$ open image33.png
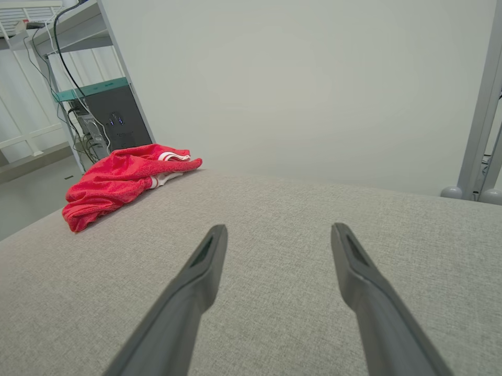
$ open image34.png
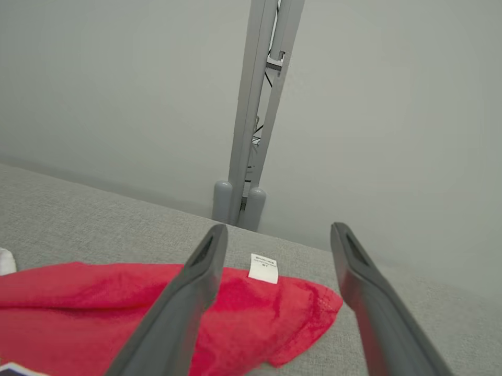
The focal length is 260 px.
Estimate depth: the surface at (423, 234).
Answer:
About 528 mm.
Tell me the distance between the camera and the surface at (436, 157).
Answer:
About 436 mm.
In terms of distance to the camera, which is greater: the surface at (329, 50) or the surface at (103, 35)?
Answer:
The surface at (103, 35).
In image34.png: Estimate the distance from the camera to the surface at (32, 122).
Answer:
About 612 mm.
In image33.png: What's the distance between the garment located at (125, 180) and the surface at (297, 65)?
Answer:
About 432 mm.
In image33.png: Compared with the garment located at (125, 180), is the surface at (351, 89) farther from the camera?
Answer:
Yep.
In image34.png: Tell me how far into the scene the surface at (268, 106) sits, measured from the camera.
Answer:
About 477 mm.
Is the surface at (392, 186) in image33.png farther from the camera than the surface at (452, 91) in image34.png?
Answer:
Yep.
